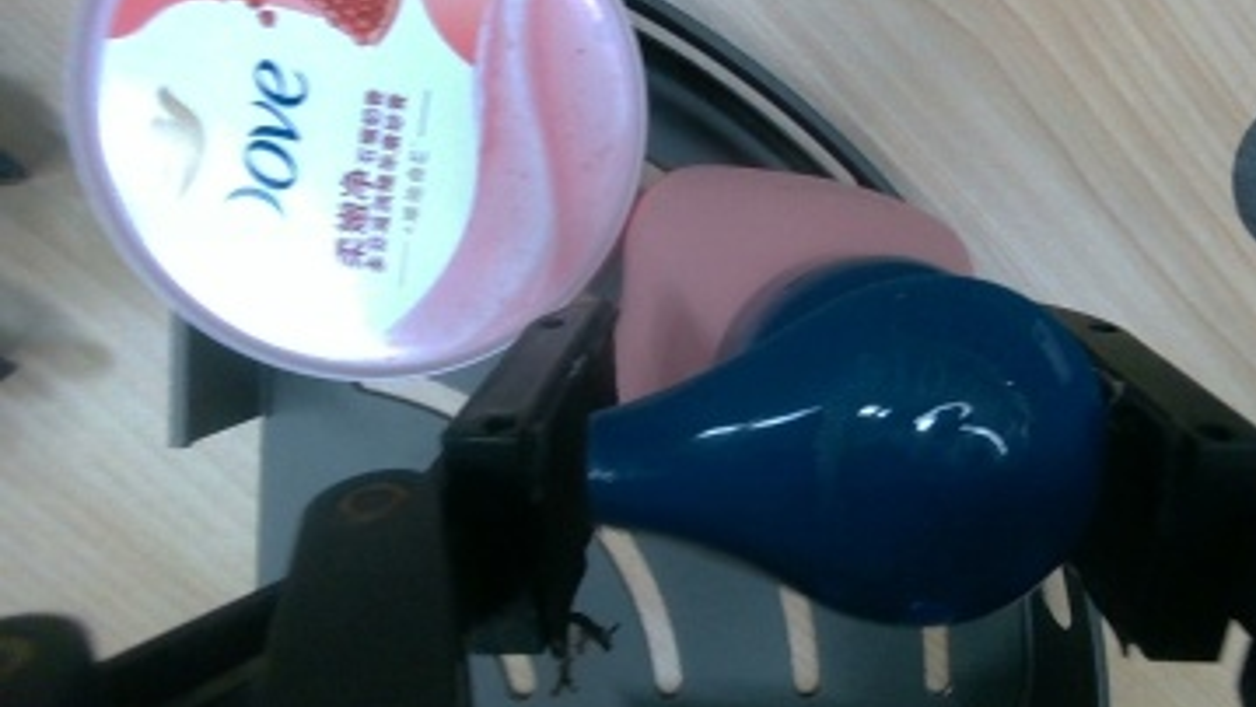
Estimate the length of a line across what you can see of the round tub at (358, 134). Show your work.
Physical size ≈ 9.5 cm
Edge pixels: (71, 143), (641, 143)
Size in the image = 641 - 71 = 570 px
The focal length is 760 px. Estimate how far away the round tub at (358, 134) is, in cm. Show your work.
Depth = focal length · physical size / size in the image = 760 · 9.5 / 570 = 12.7 cm
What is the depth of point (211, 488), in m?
0.201
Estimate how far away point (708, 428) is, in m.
0.078
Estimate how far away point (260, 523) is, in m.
0.202
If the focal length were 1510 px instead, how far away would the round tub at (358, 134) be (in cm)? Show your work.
Depth = focal length · physical size / size in the image = 1510 · 9.5 / 570 = 25.2 cm
